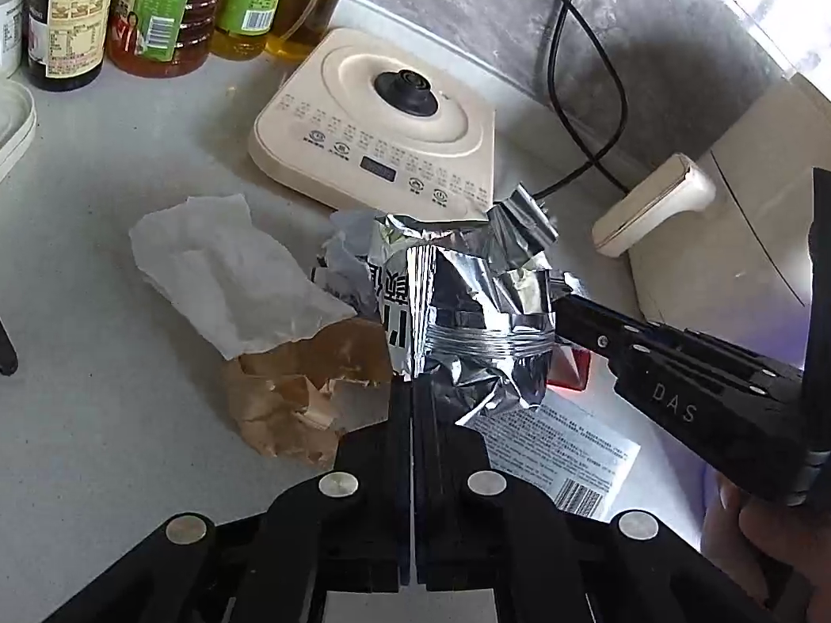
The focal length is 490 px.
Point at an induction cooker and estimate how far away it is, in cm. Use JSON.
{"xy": [382, 139], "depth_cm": 33.3}
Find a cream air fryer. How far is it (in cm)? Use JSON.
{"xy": [761, 218], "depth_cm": 29.6}
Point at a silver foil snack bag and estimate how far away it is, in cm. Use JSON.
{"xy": [470, 330], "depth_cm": 14.8}
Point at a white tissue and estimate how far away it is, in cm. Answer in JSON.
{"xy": [222, 266], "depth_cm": 22.2}
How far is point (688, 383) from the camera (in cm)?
12.6
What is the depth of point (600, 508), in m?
0.23
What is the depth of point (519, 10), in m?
0.40
